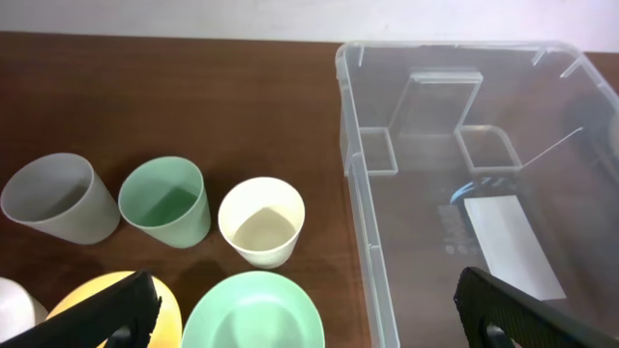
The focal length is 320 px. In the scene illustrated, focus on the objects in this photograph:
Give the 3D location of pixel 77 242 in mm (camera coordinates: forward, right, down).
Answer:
(329, -246, 71)

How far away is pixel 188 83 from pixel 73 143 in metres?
0.180

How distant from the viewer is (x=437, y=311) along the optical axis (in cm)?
32.5

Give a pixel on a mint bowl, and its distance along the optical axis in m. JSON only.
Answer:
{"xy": [253, 309], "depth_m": 0.315}

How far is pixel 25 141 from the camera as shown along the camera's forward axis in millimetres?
424

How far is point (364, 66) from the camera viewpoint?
0.362 m

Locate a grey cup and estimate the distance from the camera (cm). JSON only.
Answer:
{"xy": [58, 197], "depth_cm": 33.6}

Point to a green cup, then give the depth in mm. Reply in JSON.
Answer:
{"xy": [166, 201], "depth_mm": 355}

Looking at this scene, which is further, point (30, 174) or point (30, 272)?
point (30, 272)

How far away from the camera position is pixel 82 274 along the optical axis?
1.088ft

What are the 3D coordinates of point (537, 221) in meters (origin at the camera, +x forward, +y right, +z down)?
(0.381, 0.278, 0.058)

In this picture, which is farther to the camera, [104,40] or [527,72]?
[104,40]

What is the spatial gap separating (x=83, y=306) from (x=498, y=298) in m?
0.097

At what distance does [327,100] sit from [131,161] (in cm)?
29.2

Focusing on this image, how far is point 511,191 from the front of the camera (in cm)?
40.6

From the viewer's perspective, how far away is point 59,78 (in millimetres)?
494

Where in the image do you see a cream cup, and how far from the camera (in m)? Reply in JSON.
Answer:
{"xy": [261, 221], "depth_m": 0.357}

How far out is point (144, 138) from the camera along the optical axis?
435mm

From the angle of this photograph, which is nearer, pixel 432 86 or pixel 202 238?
pixel 202 238

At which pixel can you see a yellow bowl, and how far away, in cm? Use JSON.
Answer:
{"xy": [168, 317], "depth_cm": 29.4}

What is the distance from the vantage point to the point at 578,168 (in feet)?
1.141

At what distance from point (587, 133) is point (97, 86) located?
0.658 metres
